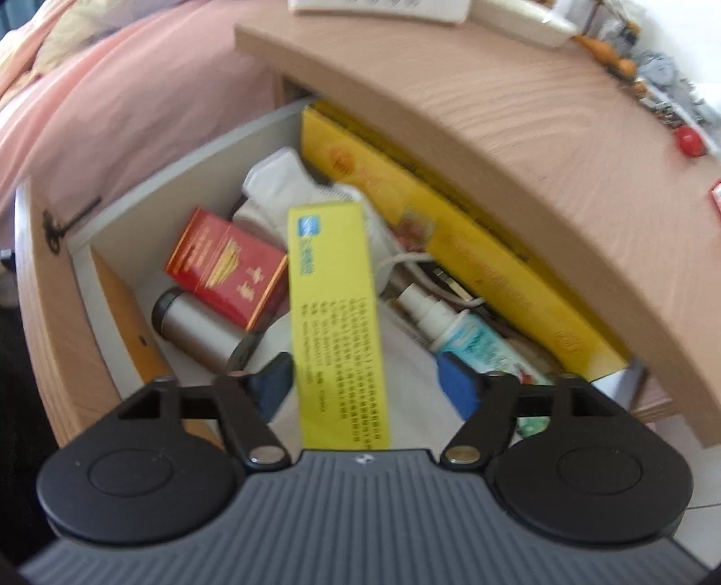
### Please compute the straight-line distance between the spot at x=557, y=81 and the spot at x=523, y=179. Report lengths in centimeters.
15.4 centimeters

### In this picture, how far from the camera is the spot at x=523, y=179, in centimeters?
12.9 centimeters

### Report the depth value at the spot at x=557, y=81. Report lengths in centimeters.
19.7 centimeters

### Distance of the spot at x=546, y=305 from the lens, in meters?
0.178 meters

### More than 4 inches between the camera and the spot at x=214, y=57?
yes

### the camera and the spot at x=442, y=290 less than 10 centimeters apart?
no

